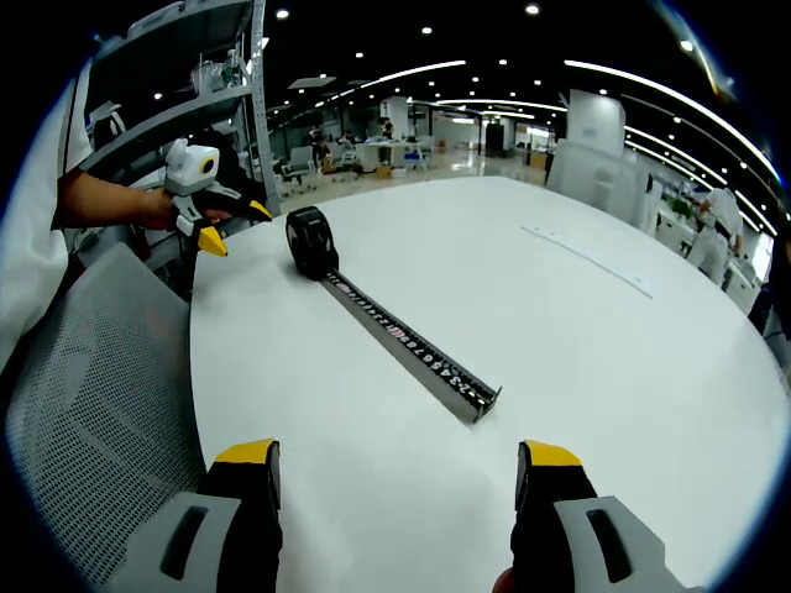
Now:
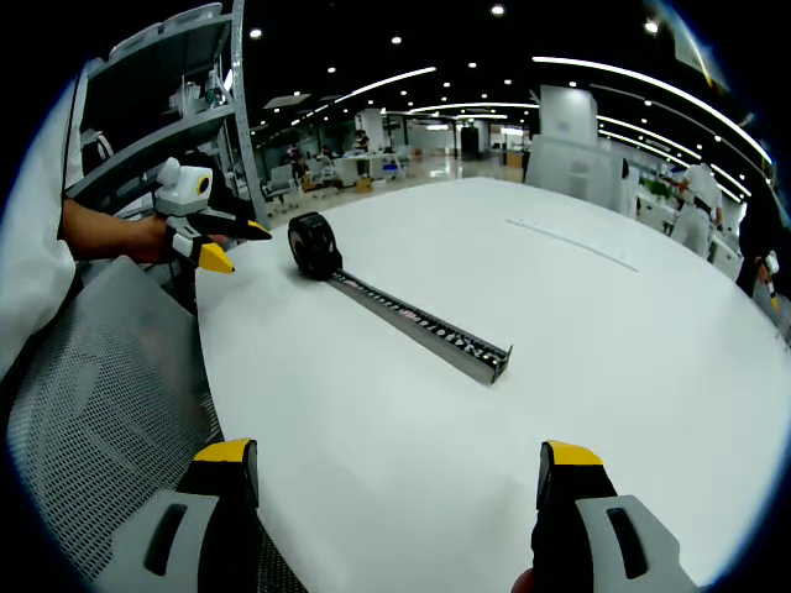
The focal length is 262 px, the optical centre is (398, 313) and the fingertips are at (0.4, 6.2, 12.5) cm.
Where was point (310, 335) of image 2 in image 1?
[294, 340]
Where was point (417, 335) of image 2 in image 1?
[402, 357]
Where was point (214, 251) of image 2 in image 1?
[211, 236]
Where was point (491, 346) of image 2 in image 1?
[479, 382]
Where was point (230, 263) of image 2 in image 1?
[225, 249]
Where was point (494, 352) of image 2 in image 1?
[481, 390]
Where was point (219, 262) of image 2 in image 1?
[215, 247]
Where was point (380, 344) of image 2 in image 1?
[364, 357]
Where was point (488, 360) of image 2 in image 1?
[473, 398]
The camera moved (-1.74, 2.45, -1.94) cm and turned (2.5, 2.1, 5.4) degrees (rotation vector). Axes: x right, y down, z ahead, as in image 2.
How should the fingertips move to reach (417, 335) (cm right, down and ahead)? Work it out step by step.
Match in image 1: (402, 357)
Lens distortion: small
Corrected for the turn = (402, 357) rotated by (-2.5, -2.1, -5.4) degrees = (397, 369)
Disparity in y = 369 - 335 = 34 px
Pixels from centre = 369 - 313 = 56 px
Depth = (focal length * move down - pixels from centre * move ahead) / disparity = (262 * 2.45 - 56 * (-1.94)) / 34 = (641.9 - (-108.64)) / 34 = 750.54 / 34 = 22.1 cm
Right of the camera = (x - centre x) * depth / focal length = (417 - 398) * 22.1 / 262 = 1.6 cm
Down from the camera = (y - centre y) * depth / focal length = (335 - 313) * 22.1 / 262 = 1.9 cm
From the fingertips = (right, down, depth) - fingertips = (1.6, 1.9, 22.1) - (0.4, 6.2, 12.5) = (1.2, -4.3, 9.6) cm
Between the fingers? no
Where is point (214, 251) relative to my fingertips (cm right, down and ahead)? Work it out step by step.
Match in image 1: (211, 236)
Lens distortion: too large to triangulate
Depth ≈ 22.2 cm
Right of the camera ≈ -19.5 cm
Down from the camera ≈ -6.5 cm
From the fingertips = (right, down, depth) - fingertips = (-19.5, -6.5, 22.2) - (0.4, 6.2, 12.5) = (-19.9, -12.7, 9.7) cm
Between the fingers? no
